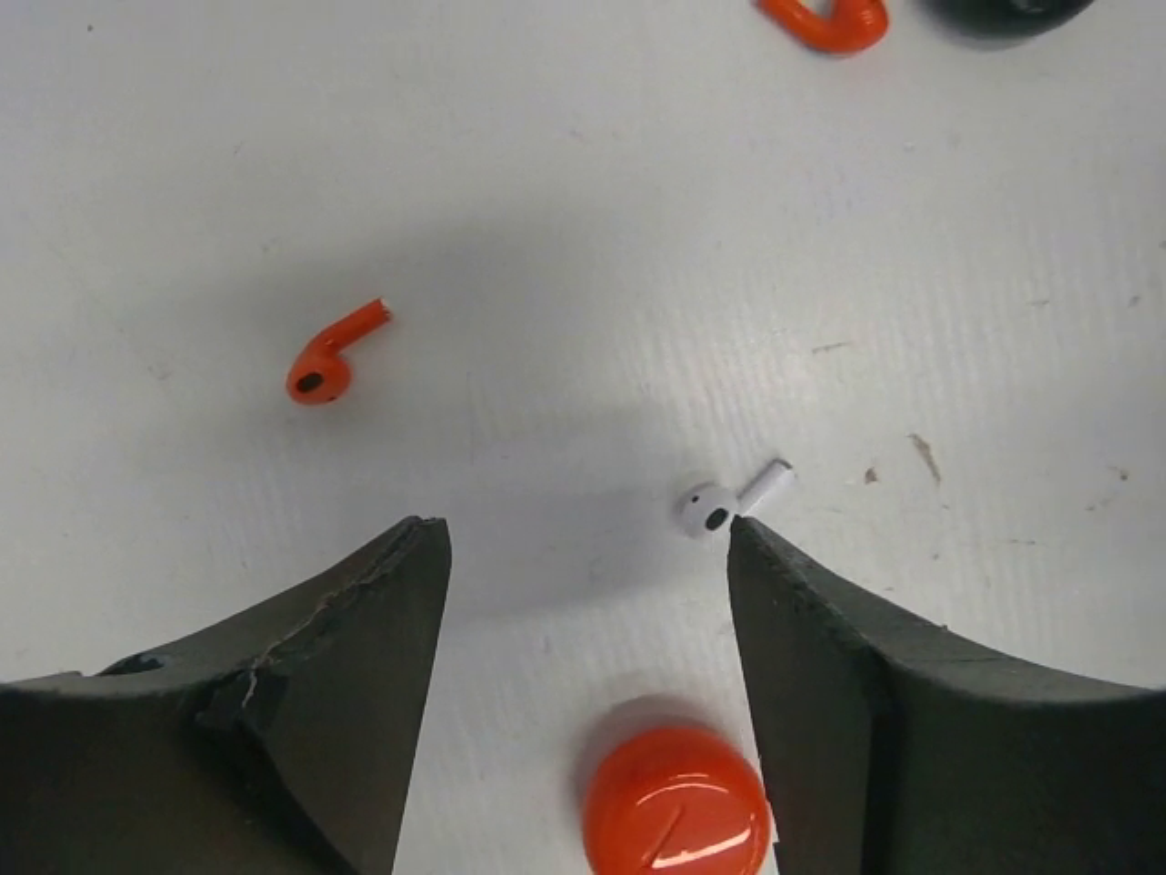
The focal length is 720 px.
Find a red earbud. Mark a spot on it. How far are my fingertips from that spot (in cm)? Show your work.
Where the fingertips would meet: pixel (584, 531), depth ≈ 14.9 cm
Red earbud: pixel (321, 374), depth ≈ 16.6 cm
Forward = object depth - fingertip depth = 16.6 - 14.9 = 1.7 cm
Right of the fingertips ≈ -6.1 cm
Down from the fingertips ≈ -3.4 cm
Straight-line distance = √(forward² + right² + down²) = √(1.7² + (-6.1)² + (-3.4)²) = 7.2 cm
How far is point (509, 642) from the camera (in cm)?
19.0
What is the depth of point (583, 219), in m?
0.181
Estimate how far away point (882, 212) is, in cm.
18.5
